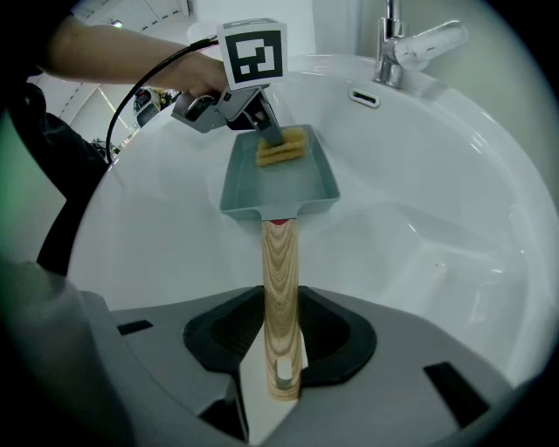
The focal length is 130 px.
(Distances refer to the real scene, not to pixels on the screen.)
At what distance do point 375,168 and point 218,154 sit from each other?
0.317 m

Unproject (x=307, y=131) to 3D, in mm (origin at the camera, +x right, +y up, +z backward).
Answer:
(56, 189, -236)

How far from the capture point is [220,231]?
0.626 feet

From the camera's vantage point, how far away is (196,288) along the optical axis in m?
0.159

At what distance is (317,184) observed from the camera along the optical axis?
202mm

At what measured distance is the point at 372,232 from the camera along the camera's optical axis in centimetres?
15.4

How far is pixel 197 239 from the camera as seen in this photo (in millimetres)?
191

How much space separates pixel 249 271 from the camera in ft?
0.531

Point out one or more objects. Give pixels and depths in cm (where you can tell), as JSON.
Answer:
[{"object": "pan", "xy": [279, 189], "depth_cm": 21.1}, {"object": "sponge", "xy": [281, 149], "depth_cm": 21.9}, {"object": "wooden handle", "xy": [281, 287]}]

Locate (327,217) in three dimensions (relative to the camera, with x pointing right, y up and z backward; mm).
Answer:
(64, 7, -177)

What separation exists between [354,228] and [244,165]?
8.82 inches

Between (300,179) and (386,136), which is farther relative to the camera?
(300,179)

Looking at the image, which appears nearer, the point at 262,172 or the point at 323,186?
the point at 323,186

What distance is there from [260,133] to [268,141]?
0.028m

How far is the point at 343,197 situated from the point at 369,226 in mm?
57

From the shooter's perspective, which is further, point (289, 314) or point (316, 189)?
point (316, 189)

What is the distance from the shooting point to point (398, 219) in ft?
0.492

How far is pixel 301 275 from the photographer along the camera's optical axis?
0.151m
